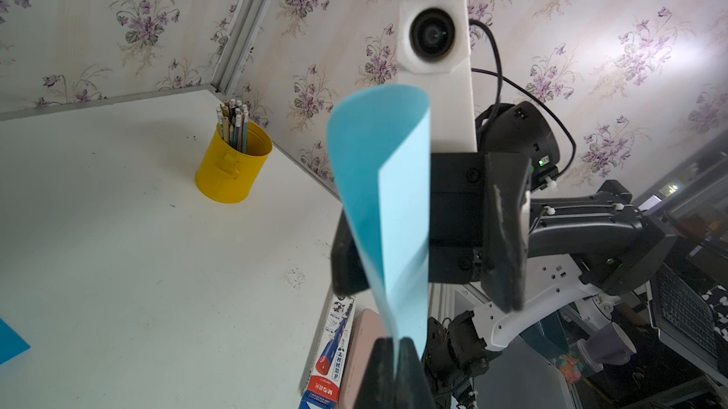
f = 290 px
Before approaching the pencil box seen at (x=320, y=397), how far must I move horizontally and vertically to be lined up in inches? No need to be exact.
left: 4; down: 13

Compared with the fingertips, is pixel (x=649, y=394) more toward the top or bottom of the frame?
bottom

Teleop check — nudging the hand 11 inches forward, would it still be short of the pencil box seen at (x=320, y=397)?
no

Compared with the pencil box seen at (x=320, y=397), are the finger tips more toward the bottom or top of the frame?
top

